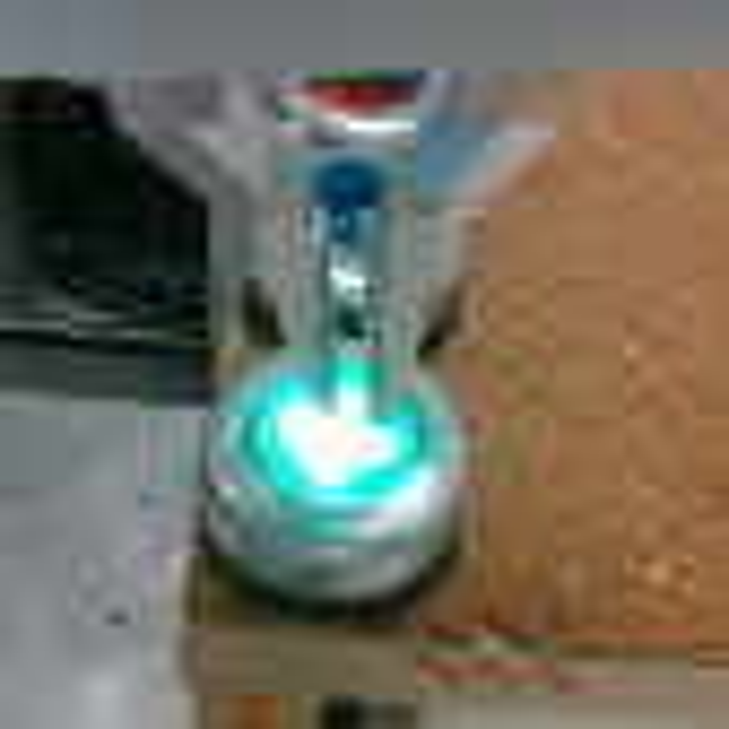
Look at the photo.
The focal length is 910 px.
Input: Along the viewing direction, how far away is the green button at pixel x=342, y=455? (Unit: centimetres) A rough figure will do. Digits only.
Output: 22
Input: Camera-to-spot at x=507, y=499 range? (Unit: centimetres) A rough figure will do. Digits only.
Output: 26
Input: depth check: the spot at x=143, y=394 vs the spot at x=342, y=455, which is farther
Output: spot at x=143, y=394
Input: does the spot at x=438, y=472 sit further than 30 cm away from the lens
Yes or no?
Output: no
